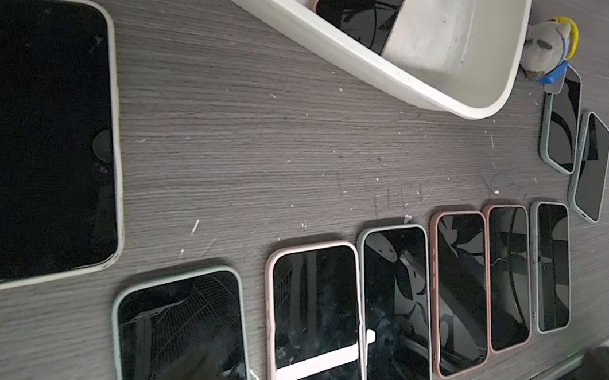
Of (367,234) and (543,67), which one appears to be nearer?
(367,234)

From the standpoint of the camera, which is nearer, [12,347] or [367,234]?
[12,347]

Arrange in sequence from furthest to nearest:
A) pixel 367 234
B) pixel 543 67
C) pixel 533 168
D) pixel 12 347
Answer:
1. pixel 533 168
2. pixel 543 67
3. pixel 367 234
4. pixel 12 347

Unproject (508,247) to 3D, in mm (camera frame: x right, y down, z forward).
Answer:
(233, 63, 406)

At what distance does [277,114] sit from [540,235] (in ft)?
1.15

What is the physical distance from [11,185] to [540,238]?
0.48m

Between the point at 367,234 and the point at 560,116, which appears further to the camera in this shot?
the point at 560,116

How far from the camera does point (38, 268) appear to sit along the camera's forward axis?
257mm

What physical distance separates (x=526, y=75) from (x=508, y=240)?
204 millimetres

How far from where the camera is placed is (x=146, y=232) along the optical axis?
28.1cm

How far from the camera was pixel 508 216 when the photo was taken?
0.41m

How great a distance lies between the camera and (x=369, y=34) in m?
0.34

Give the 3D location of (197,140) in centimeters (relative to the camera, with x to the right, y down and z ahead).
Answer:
(-7.1, -3.4, 29.2)

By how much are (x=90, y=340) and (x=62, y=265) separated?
0.04m

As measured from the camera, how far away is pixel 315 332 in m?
0.32

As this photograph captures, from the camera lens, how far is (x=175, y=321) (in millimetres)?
283

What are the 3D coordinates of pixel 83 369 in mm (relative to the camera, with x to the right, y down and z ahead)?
(-122, 96, 268)

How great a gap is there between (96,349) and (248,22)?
0.743 ft

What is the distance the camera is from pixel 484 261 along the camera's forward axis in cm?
39.0

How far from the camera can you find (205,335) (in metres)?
0.29

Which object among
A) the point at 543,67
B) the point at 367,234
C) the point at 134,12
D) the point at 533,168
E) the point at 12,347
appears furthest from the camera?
the point at 533,168

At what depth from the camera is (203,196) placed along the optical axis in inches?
11.55

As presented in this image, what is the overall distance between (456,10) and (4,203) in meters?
0.40
